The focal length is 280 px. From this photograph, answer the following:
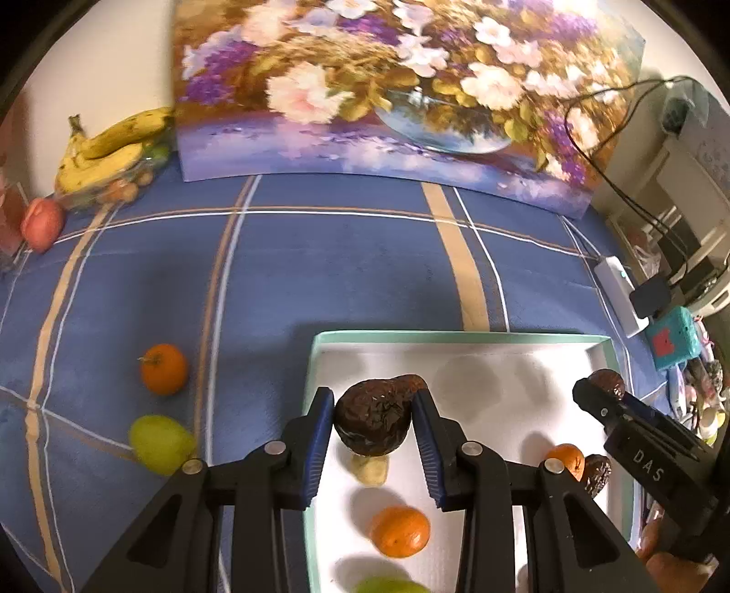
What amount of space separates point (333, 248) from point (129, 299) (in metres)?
0.196

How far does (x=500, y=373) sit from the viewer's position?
20.9cm

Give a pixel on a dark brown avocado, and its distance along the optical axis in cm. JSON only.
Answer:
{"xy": [372, 422], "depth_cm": 10.7}

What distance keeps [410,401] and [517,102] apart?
347mm

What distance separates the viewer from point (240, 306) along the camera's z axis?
0.199m

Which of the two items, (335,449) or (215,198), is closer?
(335,449)

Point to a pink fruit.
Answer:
(42,224)

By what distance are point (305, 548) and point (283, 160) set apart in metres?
0.357

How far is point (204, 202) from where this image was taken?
0.798ft

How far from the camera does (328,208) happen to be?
0.850 ft

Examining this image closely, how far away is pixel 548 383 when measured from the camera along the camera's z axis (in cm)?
21.1

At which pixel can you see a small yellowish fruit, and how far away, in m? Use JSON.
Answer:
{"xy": [371, 470], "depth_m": 0.145}

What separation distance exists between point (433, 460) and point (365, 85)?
31.2 cm

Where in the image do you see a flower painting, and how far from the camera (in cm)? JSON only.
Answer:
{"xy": [388, 91], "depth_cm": 21.7}

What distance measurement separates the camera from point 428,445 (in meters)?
0.082

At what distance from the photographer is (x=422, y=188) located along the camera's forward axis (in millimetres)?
301

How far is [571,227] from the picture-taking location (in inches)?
13.44

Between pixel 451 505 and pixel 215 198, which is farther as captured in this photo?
pixel 215 198

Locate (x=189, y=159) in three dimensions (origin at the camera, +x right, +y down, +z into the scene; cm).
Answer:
(-21.1, -18.9, 23.7)

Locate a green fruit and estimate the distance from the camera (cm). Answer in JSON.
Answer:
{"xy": [160, 443], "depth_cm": 12.0}

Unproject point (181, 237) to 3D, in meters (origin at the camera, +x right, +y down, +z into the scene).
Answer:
(-0.182, -0.080, 0.218)
